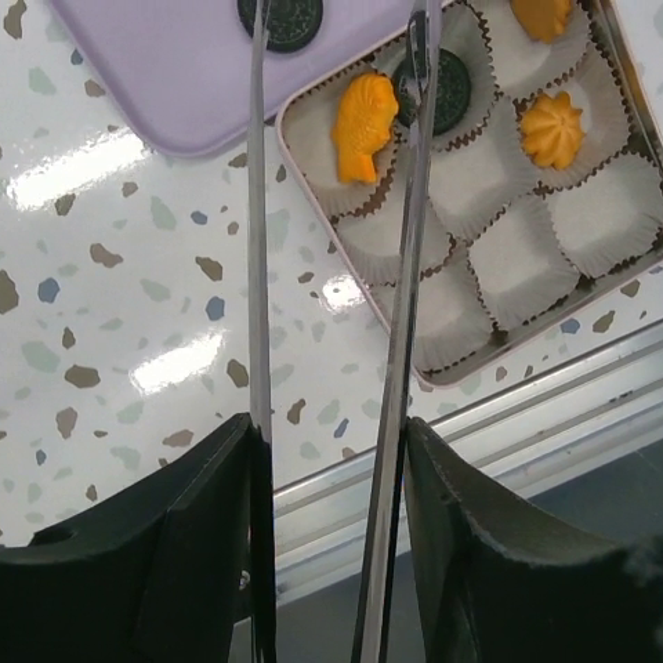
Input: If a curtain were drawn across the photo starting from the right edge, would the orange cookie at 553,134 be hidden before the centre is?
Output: yes
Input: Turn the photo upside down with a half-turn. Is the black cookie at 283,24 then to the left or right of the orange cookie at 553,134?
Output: right
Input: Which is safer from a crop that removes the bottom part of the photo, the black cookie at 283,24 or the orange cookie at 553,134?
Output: the black cookie
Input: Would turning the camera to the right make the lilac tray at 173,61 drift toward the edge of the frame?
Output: yes
